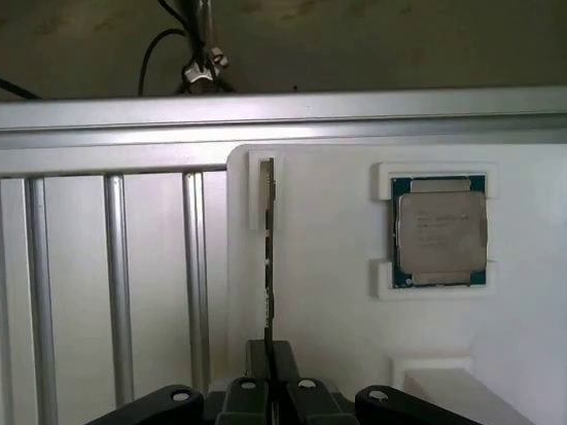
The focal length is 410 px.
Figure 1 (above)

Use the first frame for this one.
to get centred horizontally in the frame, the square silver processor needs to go left.
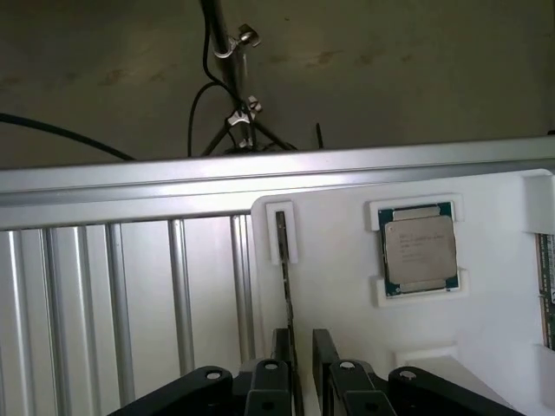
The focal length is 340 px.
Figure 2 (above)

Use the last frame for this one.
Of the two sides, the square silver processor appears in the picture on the right.
